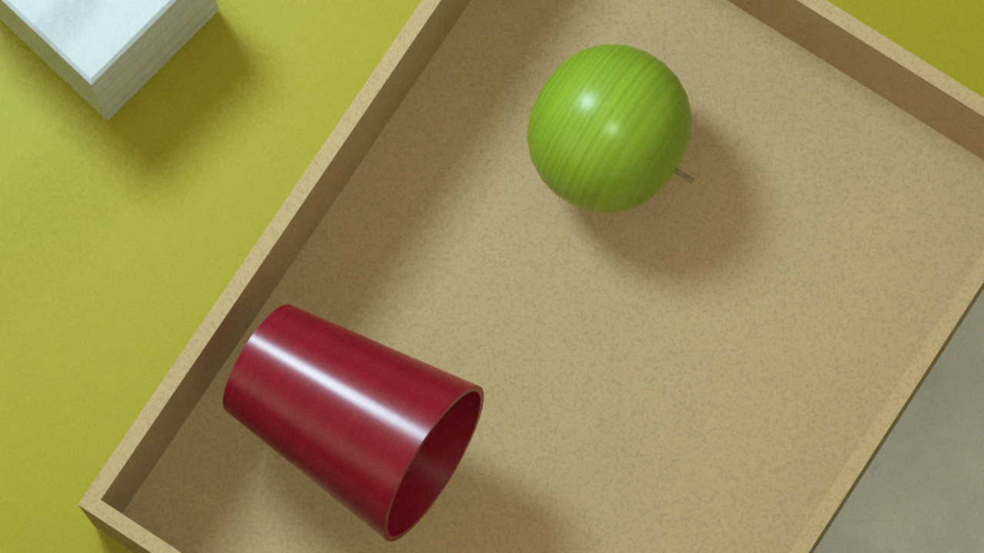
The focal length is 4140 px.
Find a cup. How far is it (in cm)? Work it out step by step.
Position in the image: (354, 415)
Endpoints: (308, 477), (386, 346)
Size in the image = √((386 − 308)² + (477 − 346)²) = 152 px
Actual size ≈ 7.2 cm
Distance = focal length × actual size / size in the image = 4140 × 7.2 / 152 = 196.1 cm
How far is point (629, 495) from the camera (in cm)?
201.9
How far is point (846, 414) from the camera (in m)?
2.026
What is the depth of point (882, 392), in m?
2.028
